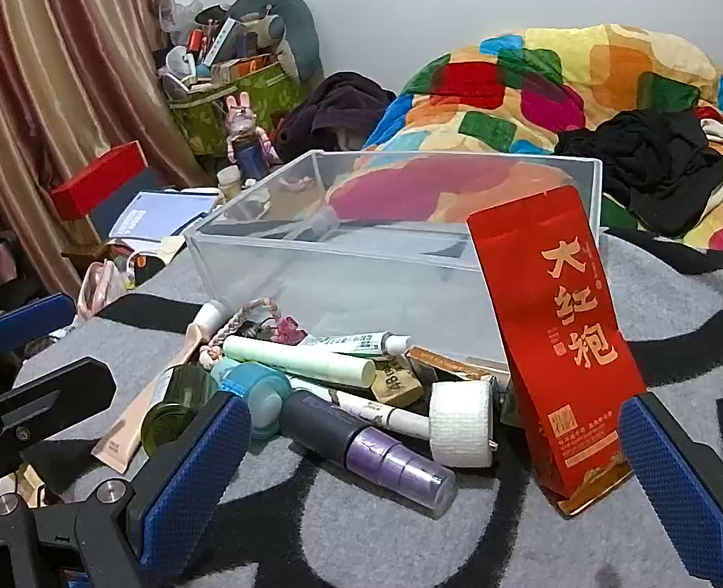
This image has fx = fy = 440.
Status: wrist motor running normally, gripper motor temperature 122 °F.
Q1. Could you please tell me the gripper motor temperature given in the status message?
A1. 122 °F

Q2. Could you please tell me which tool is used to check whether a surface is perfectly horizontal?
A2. A spirit level.

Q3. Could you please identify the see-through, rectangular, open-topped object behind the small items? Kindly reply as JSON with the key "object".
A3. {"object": "clear plastic storage box"}

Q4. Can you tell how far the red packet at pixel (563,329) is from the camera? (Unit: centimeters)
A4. 16.4

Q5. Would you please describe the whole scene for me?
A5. A mix of small items, including bottles, tubes and a red packet with gold Chinese characters, lies on a grey and black blanket in front of a clear plastic box. Behind them are a colourful patchwork-patterned quilt, some dark clothing and a cluttered green basket beside striped curtains. Parts of a gripper with blue pads show at the left and right edges.

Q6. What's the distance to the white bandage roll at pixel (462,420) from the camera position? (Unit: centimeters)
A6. 17.0

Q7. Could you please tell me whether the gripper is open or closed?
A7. It is open.

